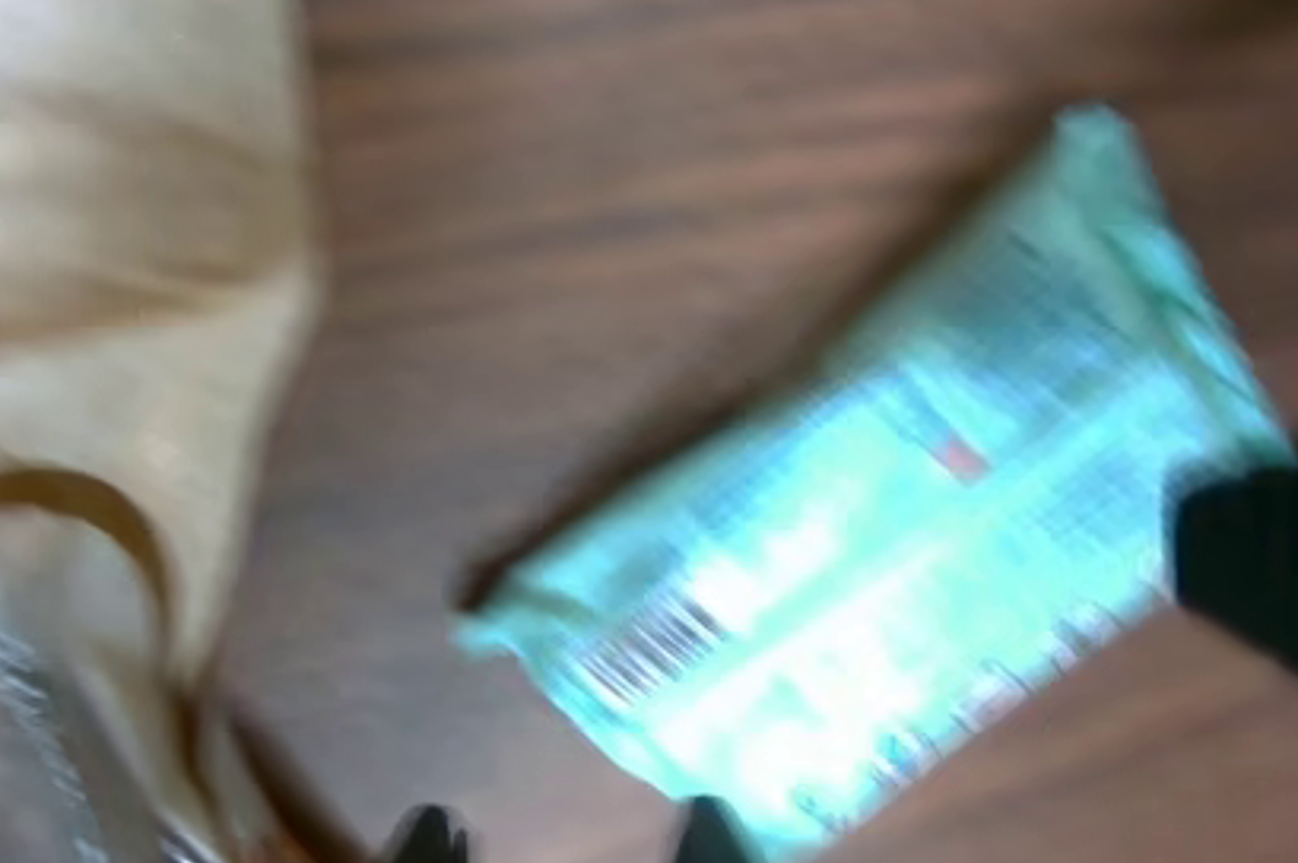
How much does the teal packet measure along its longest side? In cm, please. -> 12.2 cm
